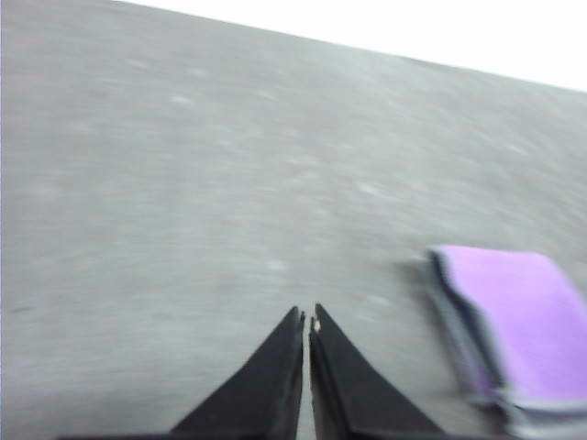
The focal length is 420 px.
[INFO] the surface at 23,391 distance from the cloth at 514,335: 0.290m.
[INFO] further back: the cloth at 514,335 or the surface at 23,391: The cloth at 514,335.
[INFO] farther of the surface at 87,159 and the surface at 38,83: The surface at 38,83.
